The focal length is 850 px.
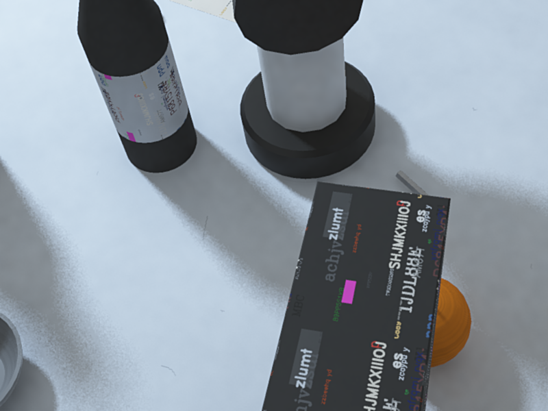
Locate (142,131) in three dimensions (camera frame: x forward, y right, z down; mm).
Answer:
(648, -100, -56)

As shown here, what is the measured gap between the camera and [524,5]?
2.471 feet

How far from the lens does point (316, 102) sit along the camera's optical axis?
2.062ft

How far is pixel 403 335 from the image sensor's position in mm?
309

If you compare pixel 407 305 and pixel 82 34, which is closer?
pixel 407 305

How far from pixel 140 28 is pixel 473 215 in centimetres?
27.8

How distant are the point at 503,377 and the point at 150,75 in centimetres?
31.9

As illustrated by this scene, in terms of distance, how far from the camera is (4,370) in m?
0.603

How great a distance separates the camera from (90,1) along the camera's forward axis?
559mm

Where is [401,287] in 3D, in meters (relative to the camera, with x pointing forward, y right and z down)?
(0.320, 0.048, 0.031)

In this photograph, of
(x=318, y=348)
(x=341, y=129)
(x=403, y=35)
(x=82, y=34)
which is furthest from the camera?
(x=403, y=35)

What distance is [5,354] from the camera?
1.991 feet

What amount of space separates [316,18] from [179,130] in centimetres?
17.1

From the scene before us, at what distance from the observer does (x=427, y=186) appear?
2.157ft

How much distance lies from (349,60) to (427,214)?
42.2 centimetres

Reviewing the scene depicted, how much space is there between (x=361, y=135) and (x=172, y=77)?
150 millimetres

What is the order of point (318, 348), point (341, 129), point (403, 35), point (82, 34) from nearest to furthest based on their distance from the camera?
point (318, 348) < point (82, 34) < point (341, 129) < point (403, 35)

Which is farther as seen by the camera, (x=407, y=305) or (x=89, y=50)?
(x=89, y=50)

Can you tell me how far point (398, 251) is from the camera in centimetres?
32.9

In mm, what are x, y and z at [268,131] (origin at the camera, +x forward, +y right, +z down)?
(659, -4, -57)

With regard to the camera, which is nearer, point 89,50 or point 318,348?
point 318,348

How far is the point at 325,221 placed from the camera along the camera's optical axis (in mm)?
340

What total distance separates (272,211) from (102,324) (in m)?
0.154
